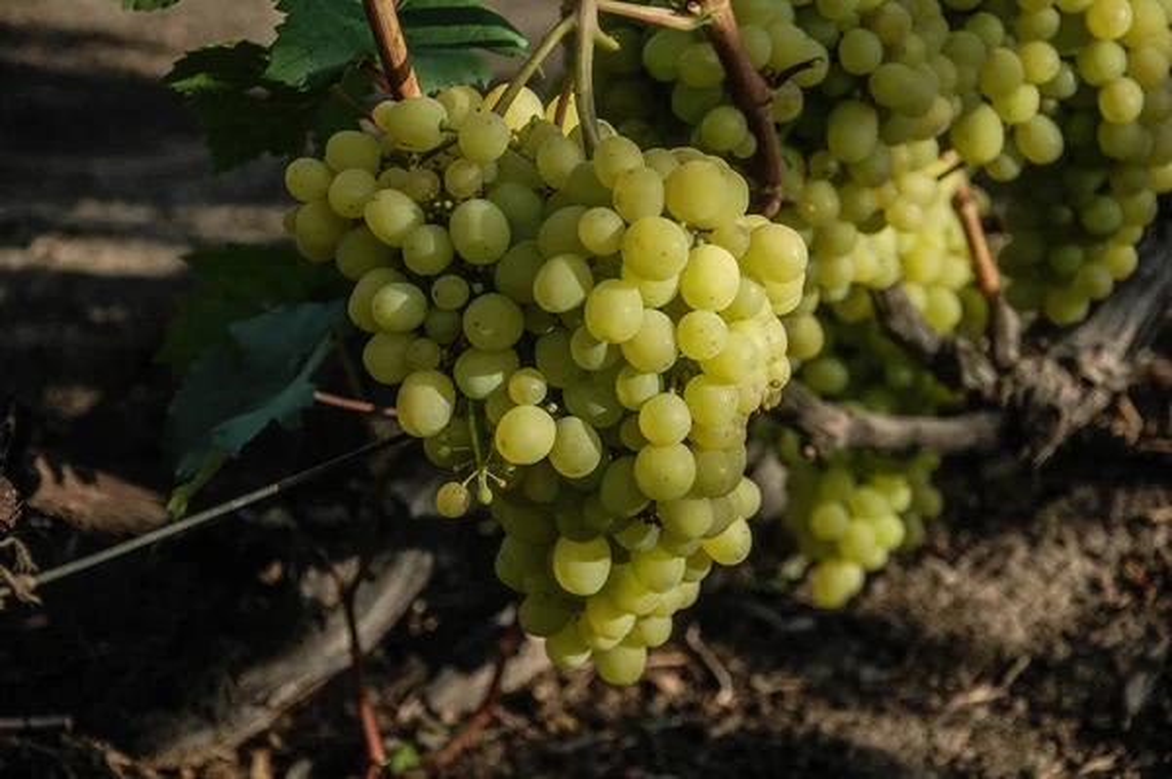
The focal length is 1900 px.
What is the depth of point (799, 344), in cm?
78.4
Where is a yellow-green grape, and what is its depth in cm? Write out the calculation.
Pixel: (655, 248)
Endpoints: (624, 235), (686, 262)
Apparent span = sqrt((686 - 624)^2 + (262 - 235)^2) = 68 px
Actual span: about 2.0 cm
Depth = focal length * actual span / apparent span = 1900 * 2.0 / 68 = 55.9 cm
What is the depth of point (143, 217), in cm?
113.8
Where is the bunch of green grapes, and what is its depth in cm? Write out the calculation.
Pixel: (563, 346)
Endpoints: (428, 100), (698, 586)
Apparent span = sqrt((698 - 428)^2 + (586 - 100)^2) = 556 px
Actual span: about 17.0 cm
Depth = focal length * actual span / apparent span = 1900 * 17.0 / 556 = 58.1 cm
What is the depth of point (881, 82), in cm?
69.3
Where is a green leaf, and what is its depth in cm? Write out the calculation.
Pixel: (249, 383)
Endpoints: (172, 457), (340, 303)
Apparent span = sqrt((340 - 172)^2 + (457 - 303)^2) = 228 px
Actual span: about 9.2 cm
Depth = focal length * actual span / apparent span = 1900 * 9.2 / 228 = 76.7 cm
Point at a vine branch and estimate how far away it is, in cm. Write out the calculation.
Pixel: (885, 428)
Endpoints: (774, 414), (1003, 440)
Apparent span = sqrt((1003 - 774)^2 + (440 - 414)^2) = 230 px
Actual span: about 10.5 cm
Depth = focal length * actual span / apparent span = 1900 * 10.5 / 230 = 86.7 cm
